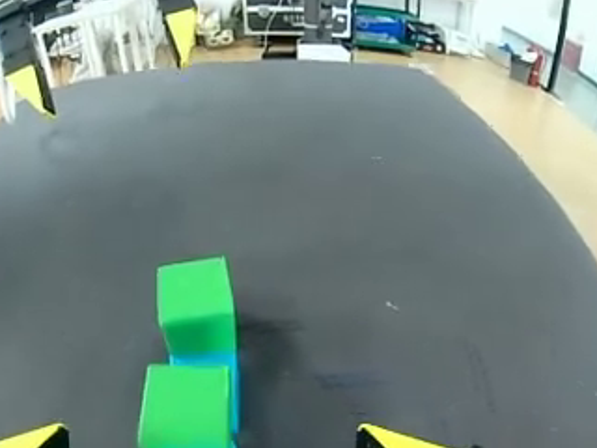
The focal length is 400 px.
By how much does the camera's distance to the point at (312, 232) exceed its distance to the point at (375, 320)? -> Roughly 6 cm farther from the camera.
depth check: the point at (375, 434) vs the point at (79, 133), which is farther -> I think the point at (79, 133).
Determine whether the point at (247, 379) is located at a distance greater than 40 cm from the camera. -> No.
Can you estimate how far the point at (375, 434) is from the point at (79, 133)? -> roughly 44 cm
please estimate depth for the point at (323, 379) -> Roughly 19 cm.
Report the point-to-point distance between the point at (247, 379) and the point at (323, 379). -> Just about 4 cm.
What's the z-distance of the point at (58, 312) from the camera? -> Roughly 21 cm from the viewpoint.
